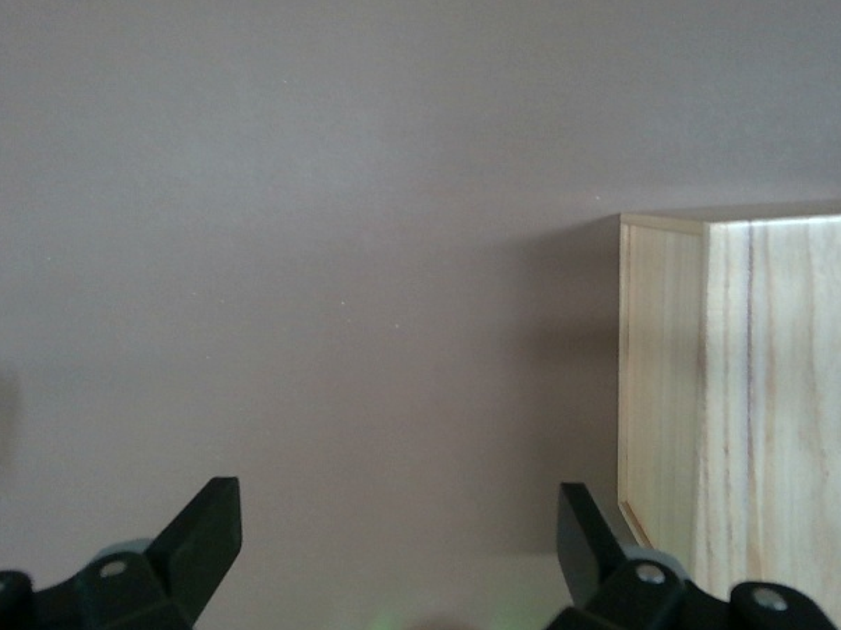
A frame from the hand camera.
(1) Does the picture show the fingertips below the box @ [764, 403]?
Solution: yes
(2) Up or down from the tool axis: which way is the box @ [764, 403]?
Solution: down
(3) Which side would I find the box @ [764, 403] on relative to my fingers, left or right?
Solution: right
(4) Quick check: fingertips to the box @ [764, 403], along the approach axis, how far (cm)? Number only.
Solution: 23.1
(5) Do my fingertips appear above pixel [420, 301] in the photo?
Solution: no
